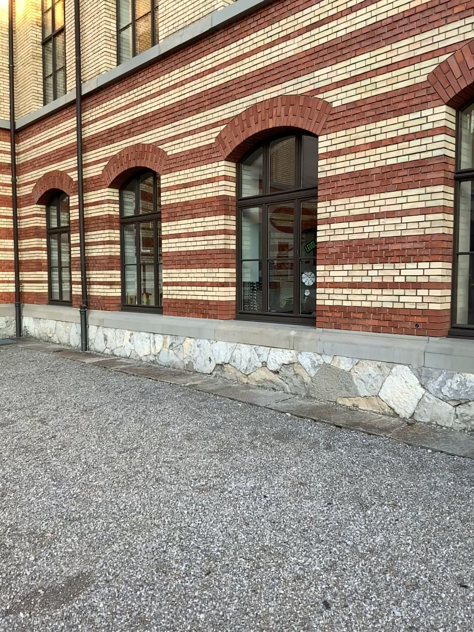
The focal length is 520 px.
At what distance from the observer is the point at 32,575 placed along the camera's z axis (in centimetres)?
275

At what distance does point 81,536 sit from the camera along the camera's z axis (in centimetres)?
316

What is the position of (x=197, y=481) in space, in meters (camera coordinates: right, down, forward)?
(-0.29, 1.31, 3.98)

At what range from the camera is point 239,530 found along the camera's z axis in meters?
3.21

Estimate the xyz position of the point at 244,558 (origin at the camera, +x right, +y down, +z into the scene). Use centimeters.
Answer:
(5, 138, 291)

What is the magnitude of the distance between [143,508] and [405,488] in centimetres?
188

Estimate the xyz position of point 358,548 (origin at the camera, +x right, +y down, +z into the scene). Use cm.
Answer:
(70, 137, 300)

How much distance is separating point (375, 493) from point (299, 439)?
128cm

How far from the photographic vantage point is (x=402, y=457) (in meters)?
4.47

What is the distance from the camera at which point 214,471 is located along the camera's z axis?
13.7ft

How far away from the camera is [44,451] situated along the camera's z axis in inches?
177

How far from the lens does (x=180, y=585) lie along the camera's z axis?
266 centimetres

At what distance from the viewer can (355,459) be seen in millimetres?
4426

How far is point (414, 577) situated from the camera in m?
2.72
